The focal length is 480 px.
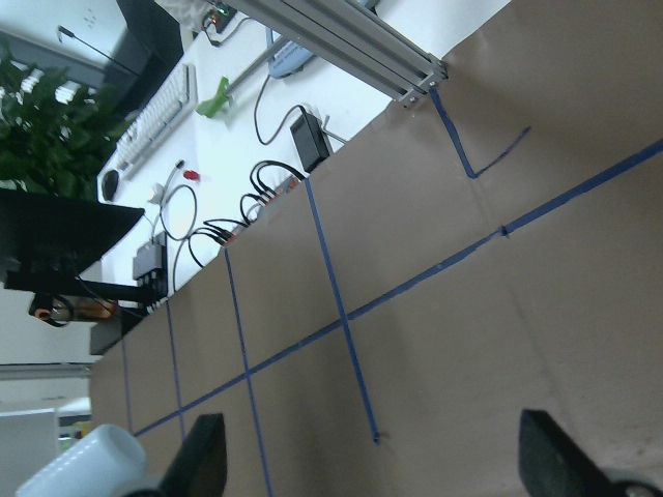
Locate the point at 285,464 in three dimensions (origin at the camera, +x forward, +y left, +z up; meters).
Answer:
(0.708, 0.071, -0.318)

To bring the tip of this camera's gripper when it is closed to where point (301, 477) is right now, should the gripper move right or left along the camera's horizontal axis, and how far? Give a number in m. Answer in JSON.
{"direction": "left", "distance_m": 0.057}

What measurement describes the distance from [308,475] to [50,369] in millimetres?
942

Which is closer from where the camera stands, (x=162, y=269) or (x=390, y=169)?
(x=390, y=169)

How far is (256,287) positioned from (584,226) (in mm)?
519

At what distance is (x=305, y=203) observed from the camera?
748 millimetres

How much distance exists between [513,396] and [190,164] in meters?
0.97

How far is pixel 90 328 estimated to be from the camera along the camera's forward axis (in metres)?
1.39

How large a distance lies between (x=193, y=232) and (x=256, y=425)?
47.7 centimetres

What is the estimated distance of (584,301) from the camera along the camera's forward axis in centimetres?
44.7

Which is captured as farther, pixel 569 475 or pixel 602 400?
pixel 602 400

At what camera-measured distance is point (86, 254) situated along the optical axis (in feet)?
3.65

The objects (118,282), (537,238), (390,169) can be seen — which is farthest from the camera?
(118,282)

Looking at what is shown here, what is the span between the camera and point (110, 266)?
1476mm

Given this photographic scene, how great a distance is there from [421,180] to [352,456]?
362 mm

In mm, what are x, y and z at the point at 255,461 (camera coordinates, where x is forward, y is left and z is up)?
(758, 123, -335)

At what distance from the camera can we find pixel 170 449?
3.110 feet

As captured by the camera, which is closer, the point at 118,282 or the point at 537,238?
the point at 537,238

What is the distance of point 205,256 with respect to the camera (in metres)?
1.07

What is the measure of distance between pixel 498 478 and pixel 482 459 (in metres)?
0.02

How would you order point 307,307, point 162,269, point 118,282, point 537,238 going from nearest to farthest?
point 537,238 < point 307,307 < point 162,269 < point 118,282

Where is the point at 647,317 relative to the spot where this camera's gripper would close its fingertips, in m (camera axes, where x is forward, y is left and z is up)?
(0.250, -0.257, -0.001)

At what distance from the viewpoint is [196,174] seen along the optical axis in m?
1.16

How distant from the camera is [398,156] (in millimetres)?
629

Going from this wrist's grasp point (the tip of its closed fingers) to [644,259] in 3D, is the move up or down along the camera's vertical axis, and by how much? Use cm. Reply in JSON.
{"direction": "up", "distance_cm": 4.8}

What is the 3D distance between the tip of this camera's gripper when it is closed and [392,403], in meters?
0.45

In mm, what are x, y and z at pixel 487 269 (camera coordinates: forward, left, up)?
(521, -166, -23)
